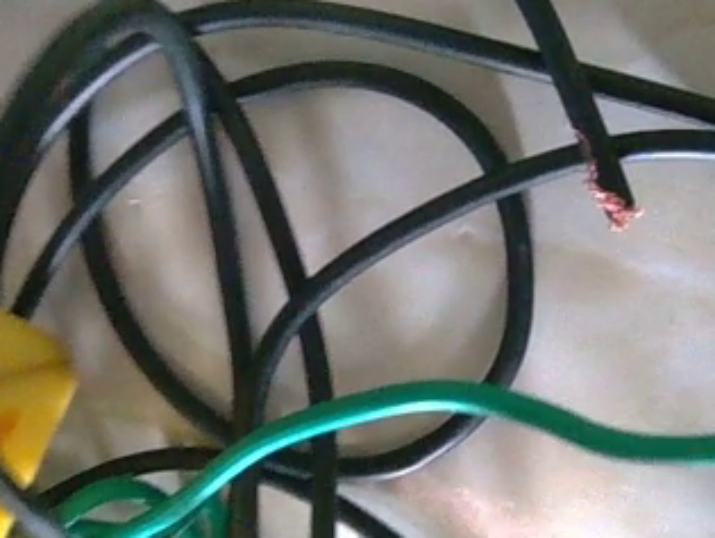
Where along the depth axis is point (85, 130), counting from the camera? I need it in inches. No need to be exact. 5 in
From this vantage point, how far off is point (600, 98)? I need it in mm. 102 mm
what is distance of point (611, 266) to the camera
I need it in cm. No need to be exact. 11 cm
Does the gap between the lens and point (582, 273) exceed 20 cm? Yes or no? No
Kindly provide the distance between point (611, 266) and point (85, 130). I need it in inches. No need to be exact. 3 in
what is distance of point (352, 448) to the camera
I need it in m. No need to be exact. 0.12 m
